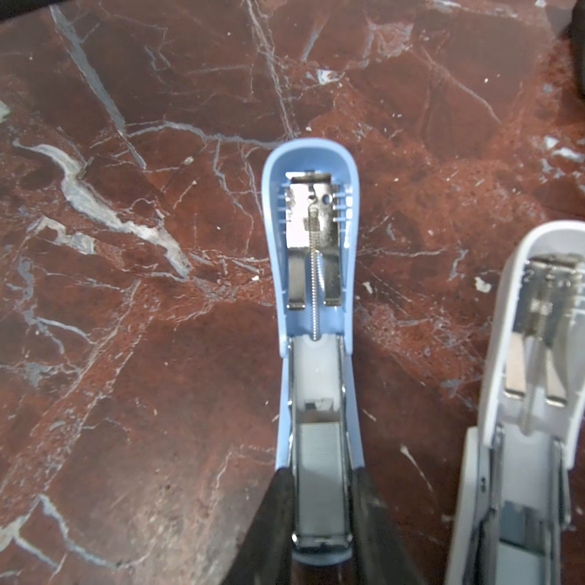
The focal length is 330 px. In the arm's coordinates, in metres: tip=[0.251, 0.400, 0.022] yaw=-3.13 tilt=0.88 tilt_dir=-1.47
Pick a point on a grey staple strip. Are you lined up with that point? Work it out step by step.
Grey staple strip: at (321, 456)
Going straight down, the gripper lands at: (314, 483)
Offset right in the picture ≈ 0.003 m
Offset up in the picture ≈ 0.007 m
Picture right, in the arm's axes = (cos(yaw), sin(yaw)) = (cos(-3.13), sin(-3.13)) = (-1.000, -0.012)
Picture up, in the arm's axes = (-sin(yaw), cos(yaw)) = (0.012, -1.000)
Move = offset right · picture right + offset up · picture up = 0.003 · (-1.000, -0.012) + 0.007 · (0.012, -1.000) = (-0.003, -0.007) m
Target = tip + move = (0.251, 0.400) + (-0.003, -0.007) = (0.248, 0.393) m
Distance to move = √((-0.003)² + (-0.007)²) = 0.008 m
Lined up (within 0.02 m)? 0.008 < 0.02, so yes
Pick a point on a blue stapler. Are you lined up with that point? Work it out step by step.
Blue stapler: at (314, 355)
Going straight down, the gripper lands at: (314, 483)
Offset right in the picture ≈ 0.001 m
Offset up in the picture ≈ 0.034 m
Picture right, in the arm's axes = (cos(yaw), sin(yaw)) = (cos(-3.13), sin(-3.13)) = (-1.000, -0.012)
Picture up, in the arm's axes = (-sin(yaw), cos(yaw)) = (0.012, -1.000)
Move = offset right · picture right + offset up · picture up = 0.001 · (-1.000, -0.012) + 0.034 · (0.012, -1.000) = (-0.001, -0.034) m
Target = tip + move = (0.251, 0.400) + (-0.001, -0.034) = (0.250, 0.366) m
Distance to move = √((-0.001)² + (-0.034)²) = 0.034 m
Lined up (within 0.02 m)? 0.034 ≥ 0.02, so no
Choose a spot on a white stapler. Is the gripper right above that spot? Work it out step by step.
White stapler: at (572, 313)
Going straight down, the gripper lands at: (314, 483)
Offset right in the picture ≈ 0.072 m
Offset up in the picture ≈ 0.039 m
Picture right, in the arm's axes = (cos(yaw), sin(yaw)) = (cos(-3.13), sin(-3.13)) = (-1.000, -0.012)
Picture up, in the arm's axes = (-sin(yaw), cos(yaw)) = (0.012, -1.000)
Move = offset right · picture right + offset up · picture up = 0.072 · (-1.000, -0.012) + 0.039 · (0.012, -1.000) = (-0.072, -0.040) m
Target = tip + move = (0.251, 0.400) + (-0.072, -0.040) = (0.179, 0.360) m
Distance to move = √((-0.072)² + (-0.040)²) = 0.082 m
Lined up (within 0.02 m)? 0.082 ≥ 0.02, so no
